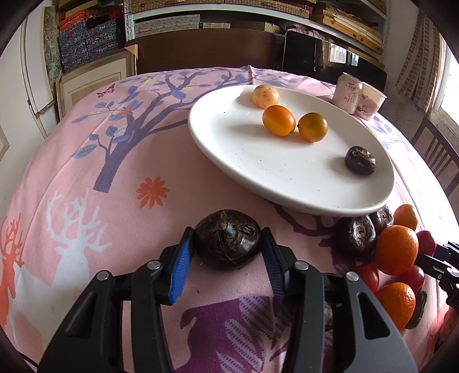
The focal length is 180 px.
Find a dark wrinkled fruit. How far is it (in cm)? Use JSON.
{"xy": [227, 237], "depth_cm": 9.6}
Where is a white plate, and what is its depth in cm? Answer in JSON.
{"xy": [297, 174], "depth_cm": 16.2}
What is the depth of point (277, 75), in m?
0.41
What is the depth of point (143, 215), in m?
0.13
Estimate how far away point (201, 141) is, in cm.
13.4
